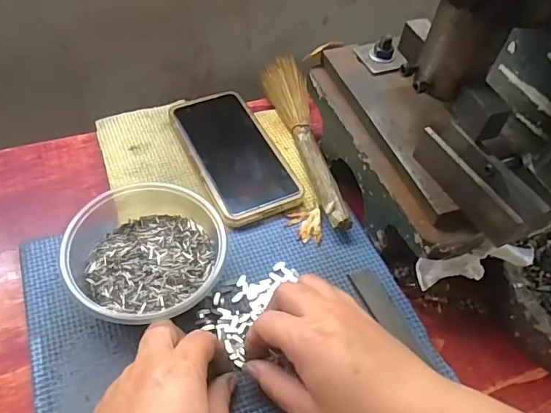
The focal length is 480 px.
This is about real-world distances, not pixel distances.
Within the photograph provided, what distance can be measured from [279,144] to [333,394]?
0.27 metres

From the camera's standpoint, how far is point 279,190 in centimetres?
42.0

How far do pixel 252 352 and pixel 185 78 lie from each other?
0.45m

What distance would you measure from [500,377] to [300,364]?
0.18 m

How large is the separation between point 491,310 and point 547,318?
0.04 m

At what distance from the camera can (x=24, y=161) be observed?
0.44m

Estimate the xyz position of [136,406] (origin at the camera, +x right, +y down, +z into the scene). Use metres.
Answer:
(-0.073, 0.105, 0.248)

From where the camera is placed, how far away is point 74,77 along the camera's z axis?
61.2 cm

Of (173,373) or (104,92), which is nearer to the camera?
(173,373)

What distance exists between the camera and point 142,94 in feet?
2.16

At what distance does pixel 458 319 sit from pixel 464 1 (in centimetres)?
23.0

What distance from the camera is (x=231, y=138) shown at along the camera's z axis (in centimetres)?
45.3

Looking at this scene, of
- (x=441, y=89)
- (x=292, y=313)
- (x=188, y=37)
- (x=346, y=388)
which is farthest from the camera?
(x=188, y=37)

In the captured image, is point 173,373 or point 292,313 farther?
point 292,313

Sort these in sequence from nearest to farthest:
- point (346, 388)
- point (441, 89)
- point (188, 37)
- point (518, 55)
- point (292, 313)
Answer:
1. point (346, 388)
2. point (292, 313)
3. point (441, 89)
4. point (518, 55)
5. point (188, 37)

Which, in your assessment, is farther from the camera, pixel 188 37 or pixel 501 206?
pixel 188 37

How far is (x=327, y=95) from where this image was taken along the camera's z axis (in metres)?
0.42

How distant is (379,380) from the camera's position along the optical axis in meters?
0.26

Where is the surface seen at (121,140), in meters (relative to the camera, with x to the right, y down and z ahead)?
(-0.150, -0.064, 0.458)

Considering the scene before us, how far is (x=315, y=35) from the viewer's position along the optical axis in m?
0.64

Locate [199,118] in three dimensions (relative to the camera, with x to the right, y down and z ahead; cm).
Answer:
(-7.4, -8.6, 46.6)

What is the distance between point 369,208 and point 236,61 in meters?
0.34

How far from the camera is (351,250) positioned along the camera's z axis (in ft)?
1.32
